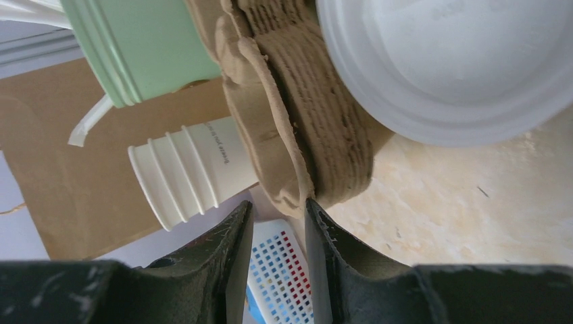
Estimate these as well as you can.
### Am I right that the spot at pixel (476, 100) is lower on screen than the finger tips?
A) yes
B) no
B

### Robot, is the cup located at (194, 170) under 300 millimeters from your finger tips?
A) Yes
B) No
A

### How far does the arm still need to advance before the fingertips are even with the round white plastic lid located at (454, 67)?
0.8 centimeters.

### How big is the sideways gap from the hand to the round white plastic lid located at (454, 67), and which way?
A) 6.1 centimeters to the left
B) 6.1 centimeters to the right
B

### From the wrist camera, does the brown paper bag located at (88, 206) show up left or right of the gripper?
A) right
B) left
B

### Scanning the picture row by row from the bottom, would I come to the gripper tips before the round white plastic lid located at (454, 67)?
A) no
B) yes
B

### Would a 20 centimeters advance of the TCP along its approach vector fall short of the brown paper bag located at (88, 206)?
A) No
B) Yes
A

